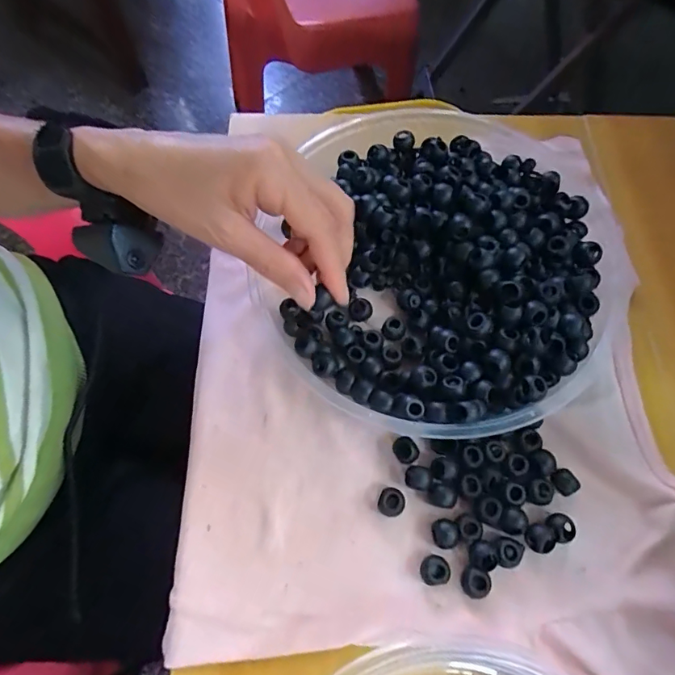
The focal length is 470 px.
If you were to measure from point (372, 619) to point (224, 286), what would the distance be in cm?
22.6

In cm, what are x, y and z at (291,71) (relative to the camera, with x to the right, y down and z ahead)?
(-11.0, -63.0, 111.4)

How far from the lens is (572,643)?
0.795 ft

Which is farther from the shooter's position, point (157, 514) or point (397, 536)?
point (157, 514)

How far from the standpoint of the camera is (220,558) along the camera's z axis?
26.0 centimetres

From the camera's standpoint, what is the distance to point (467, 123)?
34.8 centimetres

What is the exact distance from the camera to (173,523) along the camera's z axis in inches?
15.80

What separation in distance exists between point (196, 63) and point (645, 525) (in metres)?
1.284

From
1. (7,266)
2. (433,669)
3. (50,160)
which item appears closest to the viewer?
(433,669)

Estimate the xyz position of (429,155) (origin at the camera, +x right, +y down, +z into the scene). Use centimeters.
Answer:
(6.6, -13.1, 33.8)

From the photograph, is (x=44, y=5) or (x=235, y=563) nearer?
(x=235, y=563)

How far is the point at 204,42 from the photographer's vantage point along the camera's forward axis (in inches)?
45.95

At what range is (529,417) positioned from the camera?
0.260 metres

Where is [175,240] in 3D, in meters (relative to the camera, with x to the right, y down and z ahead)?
(-0.328, -0.197, 0.953)

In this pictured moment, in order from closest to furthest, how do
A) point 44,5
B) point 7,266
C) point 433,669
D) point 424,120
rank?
point 433,669 < point 424,120 < point 7,266 < point 44,5

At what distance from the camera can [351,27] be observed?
0.762 metres

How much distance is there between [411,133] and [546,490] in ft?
0.844

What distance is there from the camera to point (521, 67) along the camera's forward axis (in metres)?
1.071

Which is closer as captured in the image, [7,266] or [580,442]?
[580,442]

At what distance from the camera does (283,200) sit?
23.7cm

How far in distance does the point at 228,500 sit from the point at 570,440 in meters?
0.207

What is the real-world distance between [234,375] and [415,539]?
146 mm

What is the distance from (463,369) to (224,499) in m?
0.159
